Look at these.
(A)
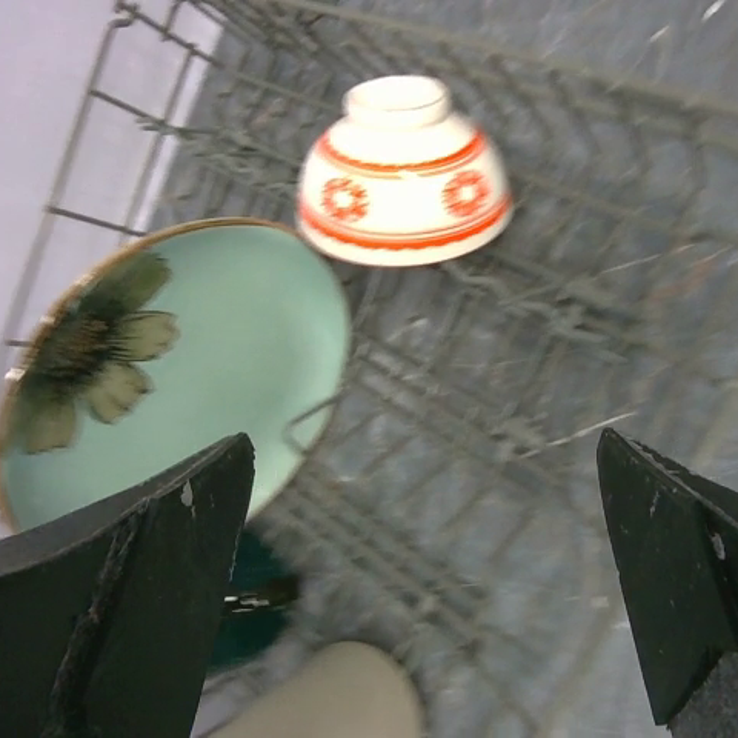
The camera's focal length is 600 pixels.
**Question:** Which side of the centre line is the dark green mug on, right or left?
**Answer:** left

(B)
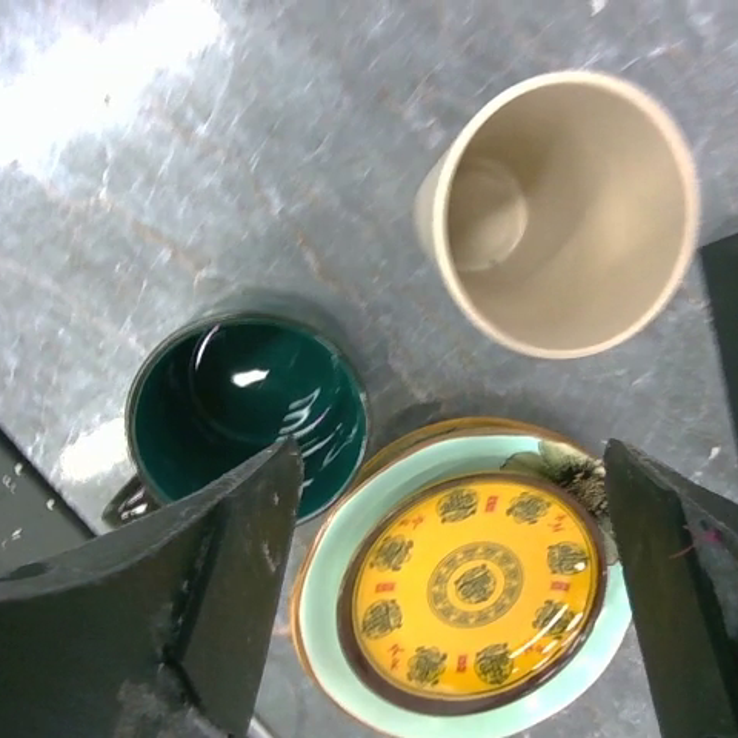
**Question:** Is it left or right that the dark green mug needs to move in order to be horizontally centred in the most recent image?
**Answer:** right

